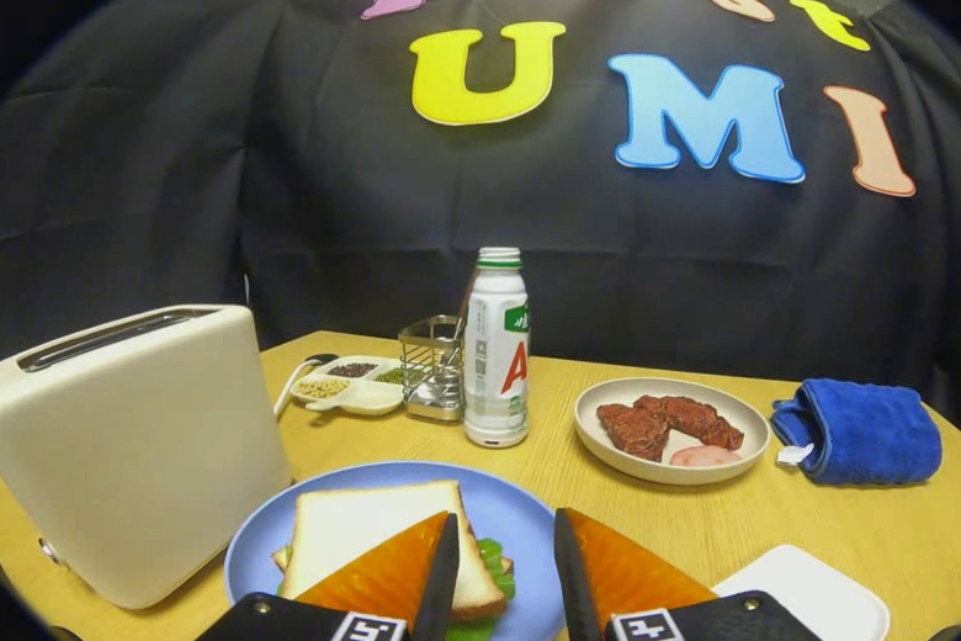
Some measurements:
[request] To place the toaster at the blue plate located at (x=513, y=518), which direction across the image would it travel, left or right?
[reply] right
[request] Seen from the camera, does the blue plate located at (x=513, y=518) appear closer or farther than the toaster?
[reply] farther
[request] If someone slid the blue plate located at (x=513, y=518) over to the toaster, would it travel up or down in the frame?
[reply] up
